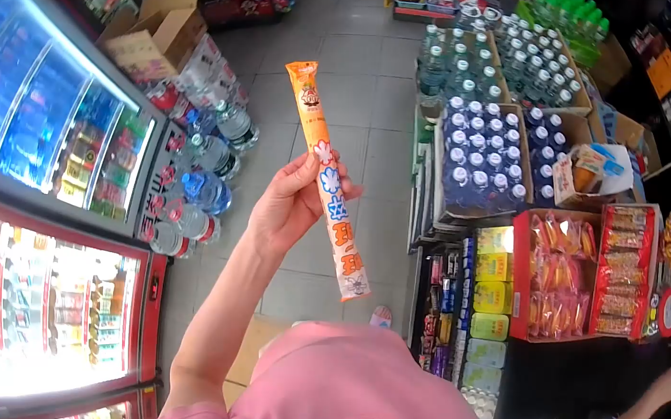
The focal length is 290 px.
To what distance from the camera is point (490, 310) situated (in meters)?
0.54

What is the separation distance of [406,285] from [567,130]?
935mm

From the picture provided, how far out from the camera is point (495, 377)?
0.47 metres

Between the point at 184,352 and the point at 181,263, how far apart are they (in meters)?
1.30

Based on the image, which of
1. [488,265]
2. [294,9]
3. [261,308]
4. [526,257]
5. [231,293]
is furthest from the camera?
[294,9]

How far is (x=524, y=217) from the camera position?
1.461ft

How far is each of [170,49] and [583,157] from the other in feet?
4.49

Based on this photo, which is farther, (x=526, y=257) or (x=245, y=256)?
(x=526, y=257)

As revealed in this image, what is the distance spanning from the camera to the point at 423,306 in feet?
3.18

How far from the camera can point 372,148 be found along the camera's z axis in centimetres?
147.9

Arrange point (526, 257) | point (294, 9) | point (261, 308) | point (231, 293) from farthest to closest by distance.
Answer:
point (294, 9) → point (261, 308) → point (526, 257) → point (231, 293)

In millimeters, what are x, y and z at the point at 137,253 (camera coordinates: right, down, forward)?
(-962, 193, 1168)

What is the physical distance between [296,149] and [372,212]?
1.703 ft

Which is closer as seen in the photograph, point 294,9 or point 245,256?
point 245,256

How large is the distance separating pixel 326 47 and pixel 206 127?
100.2 centimetres

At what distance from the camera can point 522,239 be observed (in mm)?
445

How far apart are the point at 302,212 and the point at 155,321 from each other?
1.42 metres

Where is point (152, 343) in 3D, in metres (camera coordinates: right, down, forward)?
(-0.982, 0.675, 1.196)

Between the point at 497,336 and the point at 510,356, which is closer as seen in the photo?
the point at 510,356

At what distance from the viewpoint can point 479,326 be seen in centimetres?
56.0

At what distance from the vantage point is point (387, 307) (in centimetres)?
122.7

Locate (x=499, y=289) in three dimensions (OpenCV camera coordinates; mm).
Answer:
(349, 167, 536)

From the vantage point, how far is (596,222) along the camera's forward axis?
436mm
